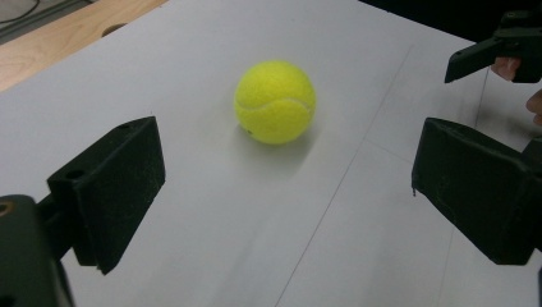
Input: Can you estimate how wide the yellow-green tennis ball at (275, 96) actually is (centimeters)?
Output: 6.2
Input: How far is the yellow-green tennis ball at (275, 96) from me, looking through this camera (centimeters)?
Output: 19.9
